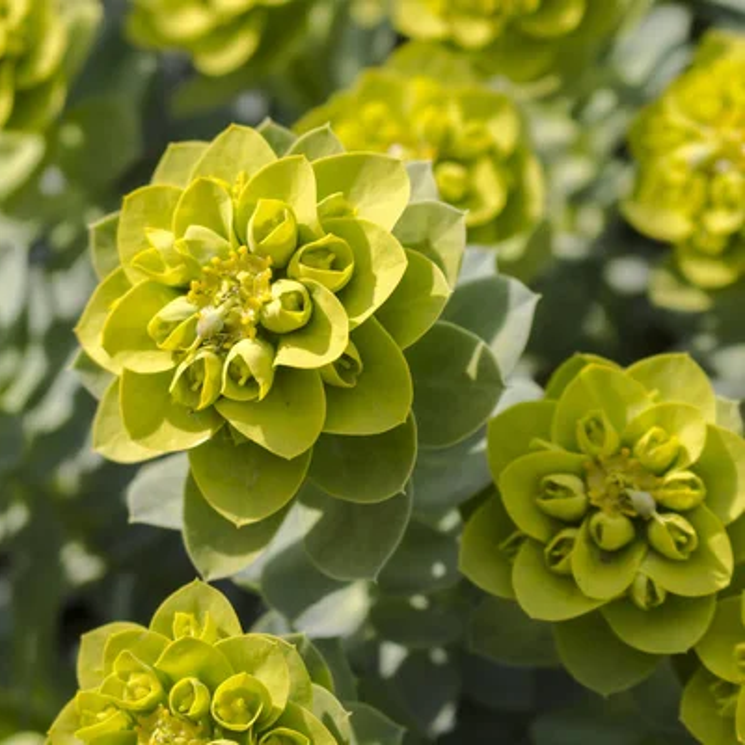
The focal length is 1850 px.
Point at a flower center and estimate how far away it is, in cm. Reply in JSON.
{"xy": [231, 297], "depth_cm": 26.7}
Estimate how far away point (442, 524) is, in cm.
31.3
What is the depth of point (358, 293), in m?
0.267
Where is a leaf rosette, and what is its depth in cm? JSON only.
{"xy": [282, 325], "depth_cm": 26.5}
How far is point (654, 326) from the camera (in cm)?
40.2
